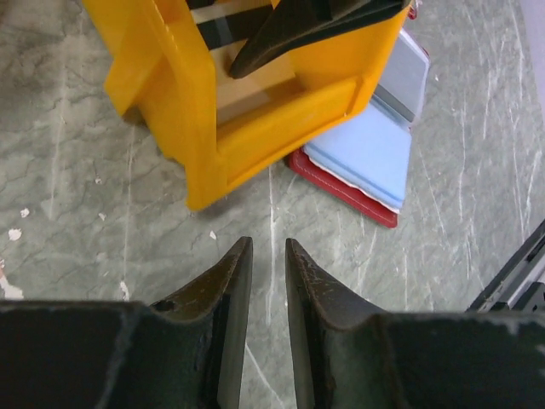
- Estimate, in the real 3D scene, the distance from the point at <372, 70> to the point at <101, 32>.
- 12.6 centimeters
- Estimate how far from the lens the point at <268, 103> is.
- 18.0 centimeters
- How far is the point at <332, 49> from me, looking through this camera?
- 17.2 centimeters
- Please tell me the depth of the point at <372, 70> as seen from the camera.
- 16.7 centimeters
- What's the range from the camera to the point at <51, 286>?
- 13.1 centimeters
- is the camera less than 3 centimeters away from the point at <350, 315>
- No
